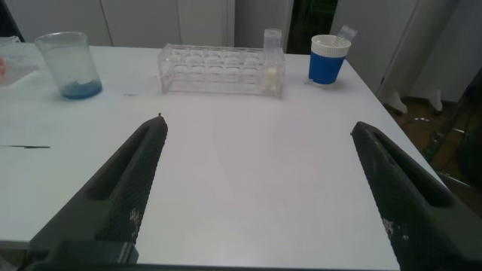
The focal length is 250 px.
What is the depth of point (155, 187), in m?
0.306
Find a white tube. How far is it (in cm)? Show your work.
Location: (272, 64)
Edges: (270, 91), (273, 28)
Span in the image = √((273 - 270)² + (91 - 28)²) = 63 px
True span ≈ 11.2 cm
Distance from the camera = focal length × true span / span in the image = 250 × 11.2 / 63 = 44.4 cm
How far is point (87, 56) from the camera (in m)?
0.440
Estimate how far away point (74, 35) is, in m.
0.437
